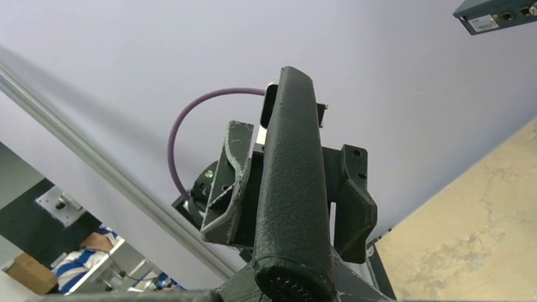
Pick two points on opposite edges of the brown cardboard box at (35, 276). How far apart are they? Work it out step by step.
True span: about 33.1 cm
Endpoints: (13, 261), (51, 288)
Span in pixels = sqrt((51 - 13)^2 + (288 - 261)^2) = 47 px
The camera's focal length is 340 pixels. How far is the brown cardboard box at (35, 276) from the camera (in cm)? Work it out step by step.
Distance from the camera = focal length * true span / span in pixels = 340 * 33.1 / 47 = 239.4 cm
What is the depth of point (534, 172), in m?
0.578
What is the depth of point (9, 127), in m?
0.918
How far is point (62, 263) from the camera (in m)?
1.050
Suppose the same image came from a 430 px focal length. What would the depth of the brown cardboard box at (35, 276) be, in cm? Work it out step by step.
Distance from the camera = focal length * true span / span in pixels = 430 * 33.1 / 47 = 302.8 cm
